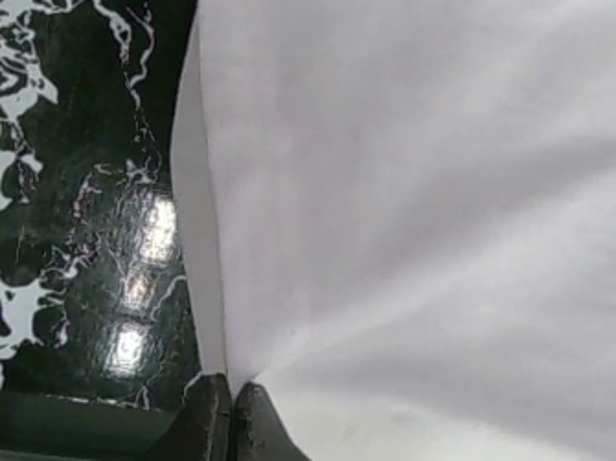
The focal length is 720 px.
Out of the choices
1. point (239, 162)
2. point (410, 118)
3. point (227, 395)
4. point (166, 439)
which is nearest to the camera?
point (166, 439)

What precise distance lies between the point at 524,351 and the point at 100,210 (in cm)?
18.6

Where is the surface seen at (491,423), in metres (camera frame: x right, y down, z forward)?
(0.079, 0.084, 0.310)

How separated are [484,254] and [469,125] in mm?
52

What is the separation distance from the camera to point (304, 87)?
0.859 feet

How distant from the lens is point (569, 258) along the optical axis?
31.5 cm

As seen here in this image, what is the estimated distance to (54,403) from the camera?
286 mm

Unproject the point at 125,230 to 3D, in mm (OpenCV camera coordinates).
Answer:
(-70, 0, 273)

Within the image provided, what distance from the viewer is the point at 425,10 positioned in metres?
0.276

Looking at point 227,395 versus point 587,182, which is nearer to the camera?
point 227,395

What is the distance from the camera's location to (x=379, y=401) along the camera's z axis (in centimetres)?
28.3

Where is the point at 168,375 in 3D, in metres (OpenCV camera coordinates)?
(-0.060, 0.062, 0.299)

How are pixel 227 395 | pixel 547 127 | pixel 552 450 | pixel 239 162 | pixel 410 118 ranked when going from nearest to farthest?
pixel 227 395 → pixel 239 162 → pixel 410 118 → pixel 547 127 → pixel 552 450

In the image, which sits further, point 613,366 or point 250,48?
point 613,366

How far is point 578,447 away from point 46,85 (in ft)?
0.905

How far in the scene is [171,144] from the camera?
26.4 centimetres

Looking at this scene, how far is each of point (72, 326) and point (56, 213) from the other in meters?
0.047

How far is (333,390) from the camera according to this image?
274mm

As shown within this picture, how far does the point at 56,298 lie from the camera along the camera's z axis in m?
0.272

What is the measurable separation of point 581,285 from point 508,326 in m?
0.041

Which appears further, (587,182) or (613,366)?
(613,366)

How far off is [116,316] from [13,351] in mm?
43

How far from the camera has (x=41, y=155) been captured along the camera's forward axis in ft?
0.832
